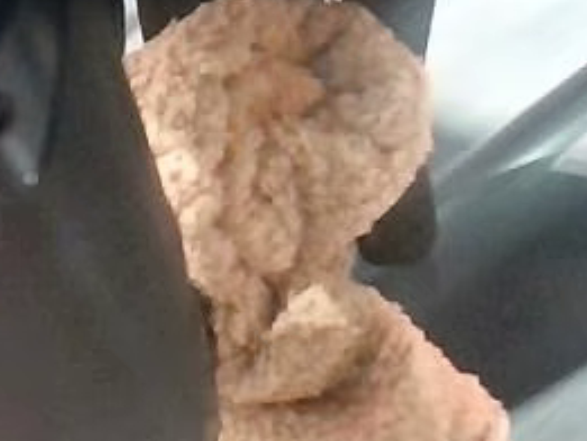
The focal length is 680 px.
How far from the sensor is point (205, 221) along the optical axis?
0.265 ft

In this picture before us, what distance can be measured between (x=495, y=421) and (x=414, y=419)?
0.012 m

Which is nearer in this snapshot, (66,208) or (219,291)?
(66,208)

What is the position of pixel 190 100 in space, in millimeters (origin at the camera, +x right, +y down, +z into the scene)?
(-13, -15, 82)

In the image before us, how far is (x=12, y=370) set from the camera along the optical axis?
0.214 ft

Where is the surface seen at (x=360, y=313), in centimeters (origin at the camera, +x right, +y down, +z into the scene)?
(0.9, 1.2, 9.2)

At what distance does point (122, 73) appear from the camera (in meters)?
0.065

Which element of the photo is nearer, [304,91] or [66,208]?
[66,208]

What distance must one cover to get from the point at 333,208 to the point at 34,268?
40 mm

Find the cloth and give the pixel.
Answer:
(286, 336)

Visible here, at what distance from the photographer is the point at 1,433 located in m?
0.070

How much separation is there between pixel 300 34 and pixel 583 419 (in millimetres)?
117

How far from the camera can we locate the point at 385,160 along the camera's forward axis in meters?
0.087

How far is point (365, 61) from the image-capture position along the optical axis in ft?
0.286

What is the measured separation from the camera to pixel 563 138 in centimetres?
18.8

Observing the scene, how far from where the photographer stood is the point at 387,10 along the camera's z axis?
0.099 meters
